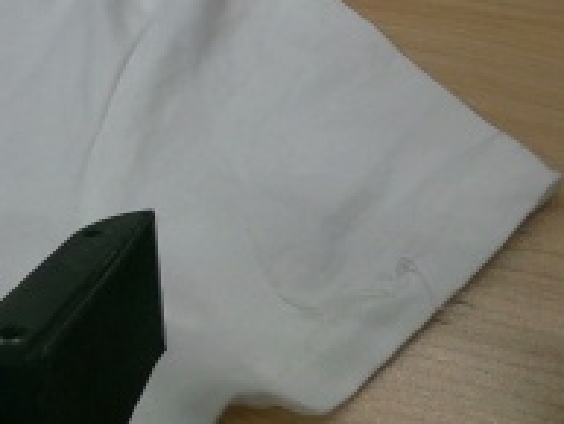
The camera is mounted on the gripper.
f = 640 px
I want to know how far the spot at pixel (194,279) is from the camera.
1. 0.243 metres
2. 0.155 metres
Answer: 2.
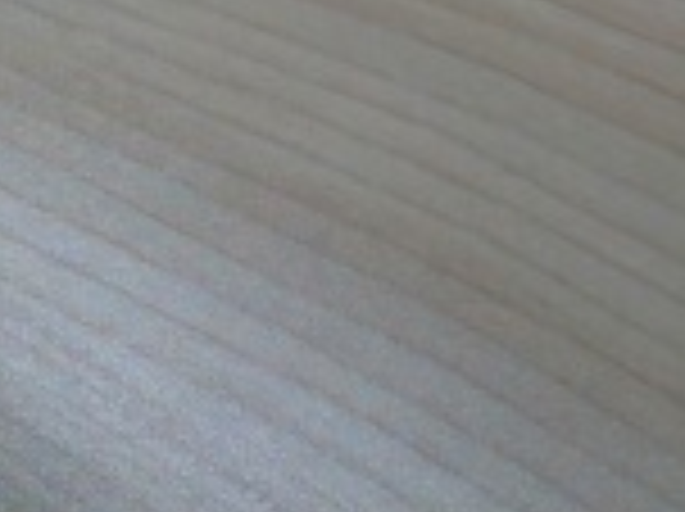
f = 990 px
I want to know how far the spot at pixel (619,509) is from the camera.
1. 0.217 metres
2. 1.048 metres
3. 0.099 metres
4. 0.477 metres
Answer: 3.
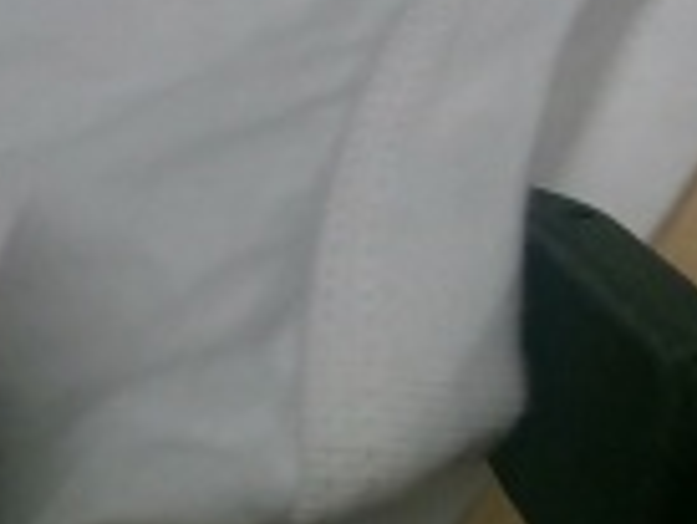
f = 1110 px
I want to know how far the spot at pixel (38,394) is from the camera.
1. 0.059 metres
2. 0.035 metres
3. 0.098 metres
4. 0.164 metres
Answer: 3.
